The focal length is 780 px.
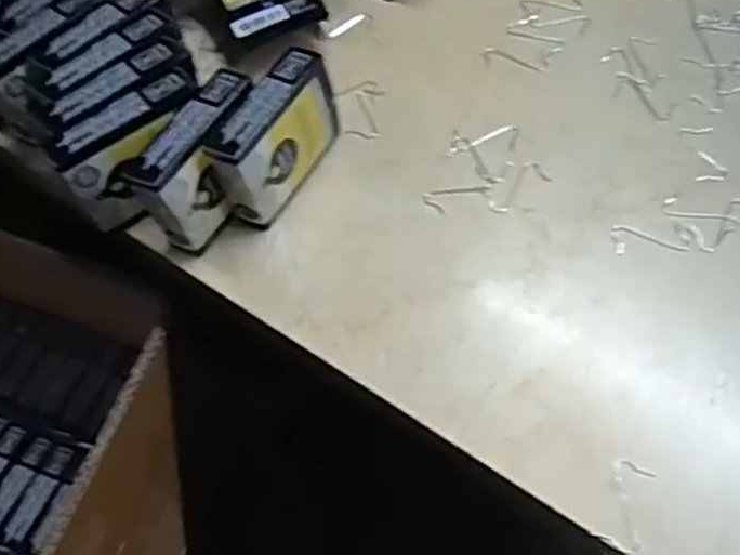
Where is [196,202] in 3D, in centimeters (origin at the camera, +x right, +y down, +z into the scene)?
(-8.0, -3.5, 37.2)

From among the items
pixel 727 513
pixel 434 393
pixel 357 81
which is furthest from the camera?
pixel 357 81

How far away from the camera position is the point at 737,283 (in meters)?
0.341

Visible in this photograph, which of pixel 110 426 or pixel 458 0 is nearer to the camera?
pixel 110 426

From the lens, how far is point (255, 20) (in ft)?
1.455

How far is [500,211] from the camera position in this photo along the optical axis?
15.02 inches

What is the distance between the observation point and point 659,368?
0.327 meters

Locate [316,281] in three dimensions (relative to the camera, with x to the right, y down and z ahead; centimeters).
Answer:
(-2.5, 0.2, 37.7)

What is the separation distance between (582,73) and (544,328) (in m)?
0.161

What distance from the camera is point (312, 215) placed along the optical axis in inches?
15.62

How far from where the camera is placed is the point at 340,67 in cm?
44.0

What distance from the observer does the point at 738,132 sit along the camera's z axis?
38.2 centimetres

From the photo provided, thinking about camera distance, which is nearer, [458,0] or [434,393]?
[434,393]

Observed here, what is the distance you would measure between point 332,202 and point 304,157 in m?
0.027

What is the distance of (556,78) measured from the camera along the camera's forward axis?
0.420 m

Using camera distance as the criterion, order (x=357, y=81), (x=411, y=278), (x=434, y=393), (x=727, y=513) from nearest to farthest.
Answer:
(x=727, y=513), (x=434, y=393), (x=411, y=278), (x=357, y=81)

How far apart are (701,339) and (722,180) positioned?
0.090 metres

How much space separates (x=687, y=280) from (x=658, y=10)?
17.9 centimetres

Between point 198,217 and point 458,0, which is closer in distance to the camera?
point 198,217

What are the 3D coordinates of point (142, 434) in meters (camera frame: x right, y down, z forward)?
(-0.118, 0.082, 0.423)

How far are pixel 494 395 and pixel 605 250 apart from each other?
9.0 centimetres

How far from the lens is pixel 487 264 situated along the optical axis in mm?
369

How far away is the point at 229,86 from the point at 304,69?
35mm
